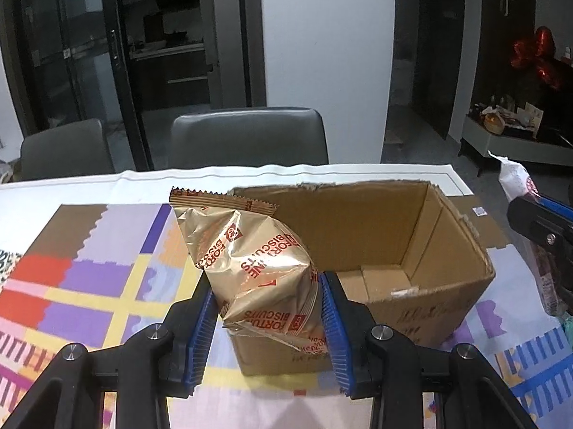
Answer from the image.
1. Scanning sideways across the image, starting from which edge, left or right, would the cardboard box near 405,254 turn up sooner?
right
2. Should the camera swing right or left to bring the cardboard box near 405,254 toward the centre of the view?
right
